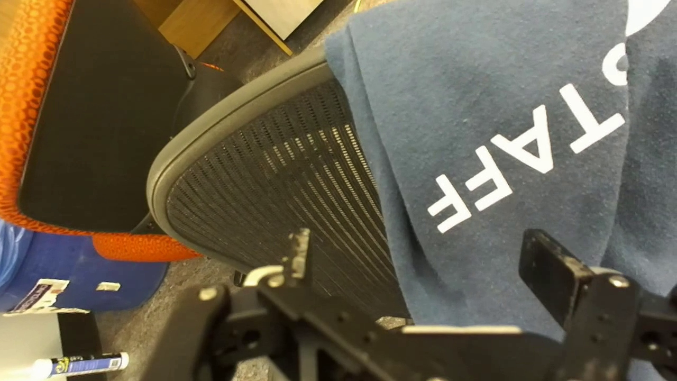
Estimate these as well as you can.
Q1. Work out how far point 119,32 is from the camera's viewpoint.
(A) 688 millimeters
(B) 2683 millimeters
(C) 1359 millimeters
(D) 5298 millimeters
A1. (A) 688 millimeters

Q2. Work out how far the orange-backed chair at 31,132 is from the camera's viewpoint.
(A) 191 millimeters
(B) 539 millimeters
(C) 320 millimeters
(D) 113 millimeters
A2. (B) 539 millimeters

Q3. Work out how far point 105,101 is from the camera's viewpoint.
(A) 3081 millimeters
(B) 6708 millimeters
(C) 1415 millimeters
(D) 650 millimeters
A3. (D) 650 millimeters

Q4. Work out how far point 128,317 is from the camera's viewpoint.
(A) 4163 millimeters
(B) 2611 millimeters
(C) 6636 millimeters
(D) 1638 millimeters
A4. (D) 1638 millimeters

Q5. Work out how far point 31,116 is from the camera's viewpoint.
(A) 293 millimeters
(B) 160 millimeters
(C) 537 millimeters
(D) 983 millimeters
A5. (C) 537 millimeters

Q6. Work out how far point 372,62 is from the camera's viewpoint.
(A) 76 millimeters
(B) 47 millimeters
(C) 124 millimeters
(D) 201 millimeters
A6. (D) 201 millimeters

